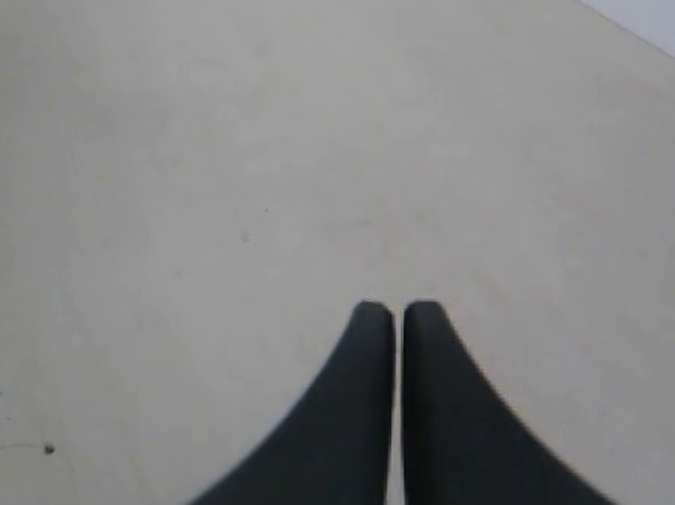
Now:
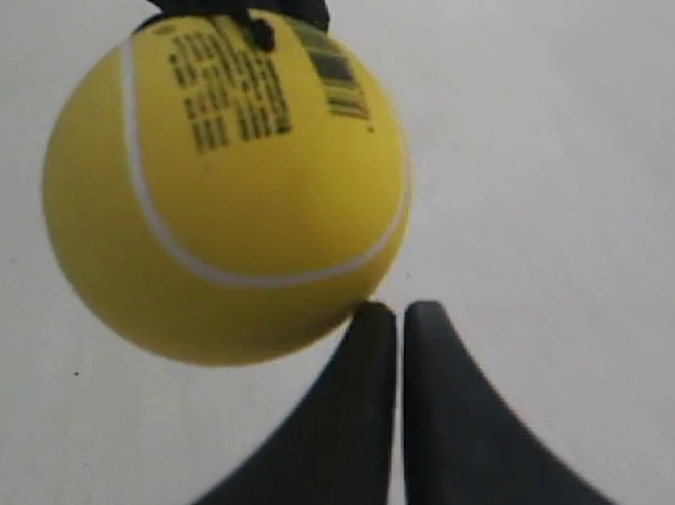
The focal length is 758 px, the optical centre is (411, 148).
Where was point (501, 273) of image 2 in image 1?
[345, 199]
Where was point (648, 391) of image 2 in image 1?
[467, 267]
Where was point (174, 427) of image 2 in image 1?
[77, 353]
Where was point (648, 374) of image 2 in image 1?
[467, 256]
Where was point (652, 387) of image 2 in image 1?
[471, 263]
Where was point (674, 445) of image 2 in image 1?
[489, 300]
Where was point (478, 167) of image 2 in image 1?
[315, 120]
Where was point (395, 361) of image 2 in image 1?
on the gripper
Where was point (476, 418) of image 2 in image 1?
on the gripper
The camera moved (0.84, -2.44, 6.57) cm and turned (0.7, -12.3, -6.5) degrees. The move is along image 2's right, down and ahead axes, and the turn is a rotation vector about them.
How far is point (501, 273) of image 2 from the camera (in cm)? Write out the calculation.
Match in image 1: (345, 199)
Lens distortion: small
Without the rotation = (345, 199) rotated by (-0.7, 12.3, 6.5) degrees = (502, 210)
Shift in y = 210 - 273 = -63 px
Pixels from centre = 210 - 148 = 62 px
Depth = (focal length * move down - pixels from centre * move ahead) / shift = (758 * (-2.44) - 62 * 6.57) / (-63) = (-1849.52 - 407.34) / (-63) = -2256.86 / (-63) = 35.8 cm
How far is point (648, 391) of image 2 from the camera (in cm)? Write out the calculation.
Match in image 1: (467, 267)
Lens distortion: small
Without the rotation = (467, 267) rotated by (-0.7, 12.3, 6.5) degrees = (621, 297)
Shift in y = 297 - 391 = -94 px
Pixels from centre = 297 - 148 = 149 px
Depth = (focal length * move down - pixels from centre * move ahead) / shift = (758 * (-2.44) - 149 * 6.57) / (-94) = (-1849.52 - 978.93) / (-94) = -2828.45 / (-94) = 30.1 cm
